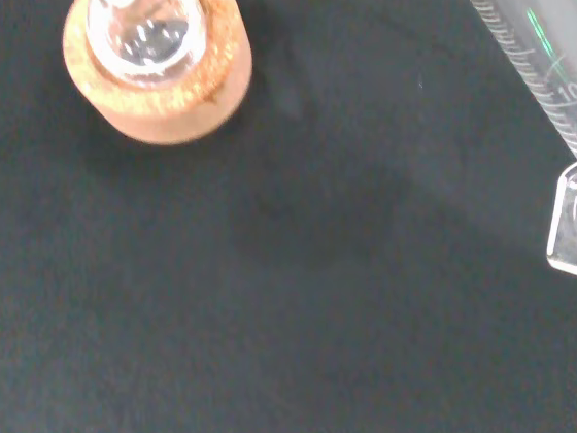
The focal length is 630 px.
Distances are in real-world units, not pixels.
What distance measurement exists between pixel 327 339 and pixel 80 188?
13.3 cm

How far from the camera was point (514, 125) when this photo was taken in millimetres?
282

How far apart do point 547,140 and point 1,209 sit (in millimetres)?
249

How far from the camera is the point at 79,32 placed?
277 mm

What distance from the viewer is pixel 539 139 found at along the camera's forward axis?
0.279 m

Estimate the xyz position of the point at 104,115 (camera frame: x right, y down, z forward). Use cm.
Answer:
(-8.2, -4.5, 28.3)

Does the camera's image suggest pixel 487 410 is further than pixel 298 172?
No

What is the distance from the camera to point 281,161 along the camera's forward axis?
0.289m

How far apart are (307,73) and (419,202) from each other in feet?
0.269

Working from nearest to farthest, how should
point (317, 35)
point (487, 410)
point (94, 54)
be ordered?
point (487, 410), point (94, 54), point (317, 35)

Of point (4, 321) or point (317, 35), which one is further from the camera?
point (317, 35)

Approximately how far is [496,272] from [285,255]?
0.090 metres

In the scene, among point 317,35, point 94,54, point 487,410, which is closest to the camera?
point 487,410

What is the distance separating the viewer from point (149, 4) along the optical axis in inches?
10.04

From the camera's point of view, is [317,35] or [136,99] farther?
[317,35]

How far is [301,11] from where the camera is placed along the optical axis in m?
0.308

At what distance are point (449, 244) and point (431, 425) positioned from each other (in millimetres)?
75

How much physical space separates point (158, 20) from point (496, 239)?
16.9 centimetres

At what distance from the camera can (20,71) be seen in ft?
1.032

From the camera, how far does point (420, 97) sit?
290 mm

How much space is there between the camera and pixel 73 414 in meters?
0.267

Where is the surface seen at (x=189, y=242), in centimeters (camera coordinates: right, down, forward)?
(-4.4, 1.2, 28.3)

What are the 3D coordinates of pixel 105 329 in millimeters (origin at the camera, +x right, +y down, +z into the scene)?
(-79, 49, 276)
